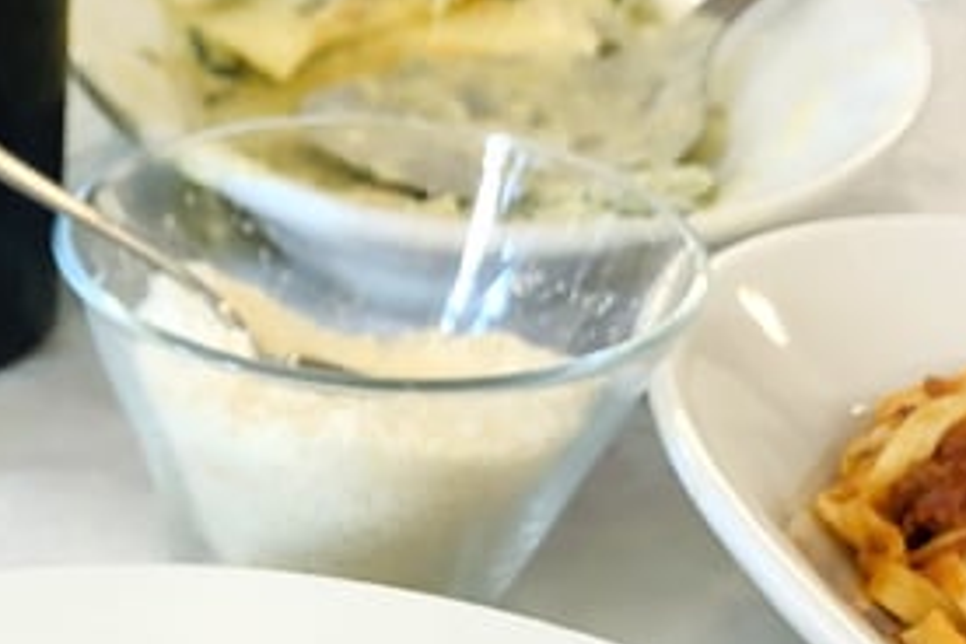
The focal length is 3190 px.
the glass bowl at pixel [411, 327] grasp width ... 11 centimeters.
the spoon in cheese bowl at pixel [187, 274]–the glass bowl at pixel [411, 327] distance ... 5 centimeters.
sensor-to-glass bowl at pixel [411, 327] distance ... 64 centimeters.
